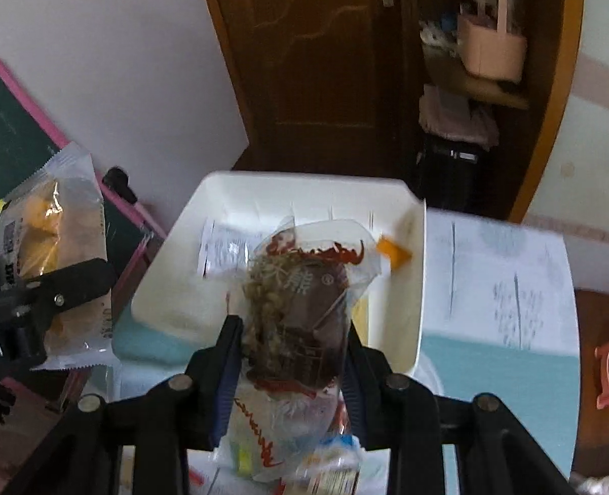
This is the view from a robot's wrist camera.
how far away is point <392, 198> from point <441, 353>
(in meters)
0.207m
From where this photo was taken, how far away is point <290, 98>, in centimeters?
144.0cm
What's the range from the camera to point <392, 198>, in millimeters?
396mm
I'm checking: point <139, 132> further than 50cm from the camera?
yes
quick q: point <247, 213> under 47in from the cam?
yes
